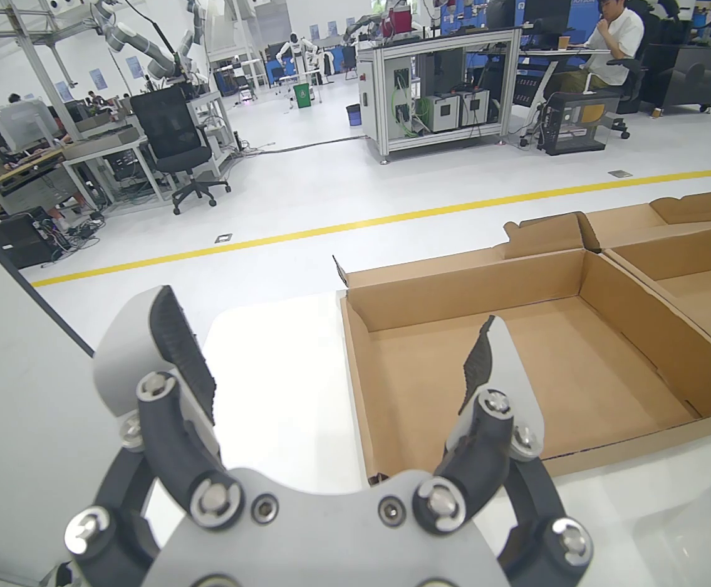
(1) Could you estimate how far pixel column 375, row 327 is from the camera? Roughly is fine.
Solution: 41 cm
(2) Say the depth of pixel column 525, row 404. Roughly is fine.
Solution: 9 cm
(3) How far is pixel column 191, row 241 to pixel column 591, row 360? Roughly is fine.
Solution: 254 cm
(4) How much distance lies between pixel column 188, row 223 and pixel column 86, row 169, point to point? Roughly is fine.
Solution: 184 cm
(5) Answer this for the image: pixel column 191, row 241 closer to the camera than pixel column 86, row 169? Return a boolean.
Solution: True
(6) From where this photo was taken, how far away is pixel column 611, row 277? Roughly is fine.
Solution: 36 cm
